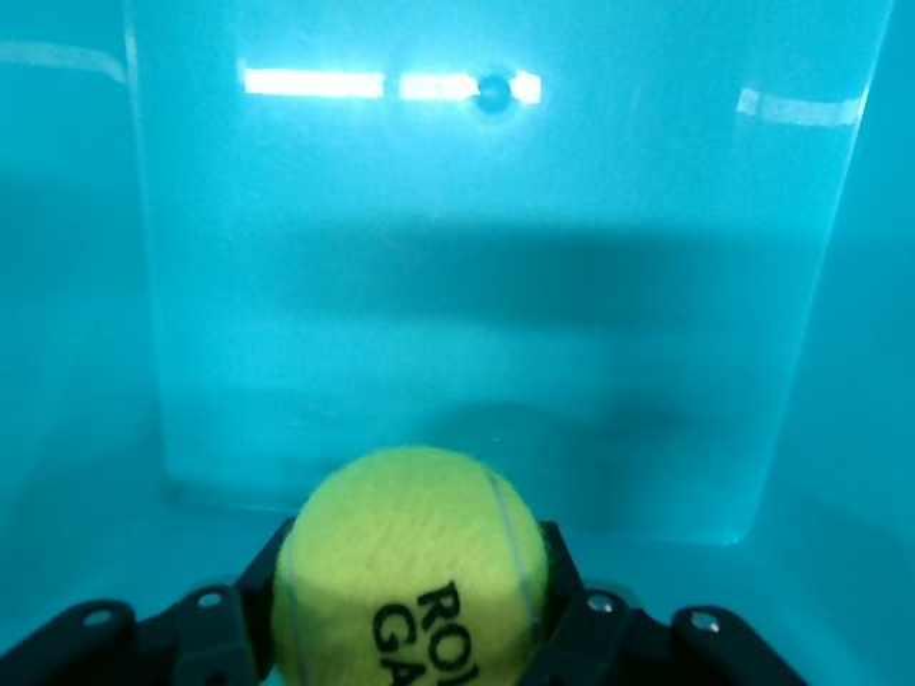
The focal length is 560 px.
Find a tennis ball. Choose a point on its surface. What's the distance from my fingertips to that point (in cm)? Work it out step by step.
Where the fingertips would meet: at (424, 546), depth ≈ 16.4 cm
Tennis ball: at (411, 579), depth ≈ 10.4 cm
Forward = object depth - fingertip depth = 10.4 - 16.4 = -6.0 cm
Right of the fingertips ≈ 0.1 cm
Down from the fingertips ≈ -1.6 cm
Distance = √(forward² + right² + down²) = √((-6.0)² + 0.1² + (-1.6)²) = 6.2 cm
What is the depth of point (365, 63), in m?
0.164
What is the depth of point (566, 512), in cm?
20.8
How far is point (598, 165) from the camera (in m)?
0.172
